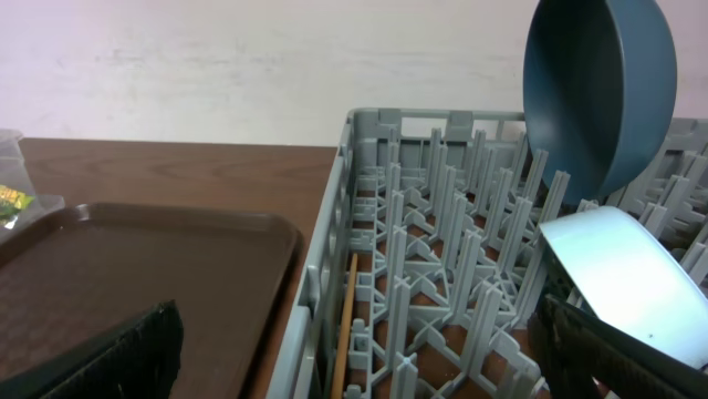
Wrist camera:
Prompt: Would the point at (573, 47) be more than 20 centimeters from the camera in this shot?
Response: yes

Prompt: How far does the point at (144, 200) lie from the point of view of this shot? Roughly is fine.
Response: roughly 47 centimeters

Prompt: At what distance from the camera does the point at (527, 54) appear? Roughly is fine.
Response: roughly 40 centimeters

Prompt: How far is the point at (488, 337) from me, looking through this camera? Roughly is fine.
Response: roughly 22 centimeters

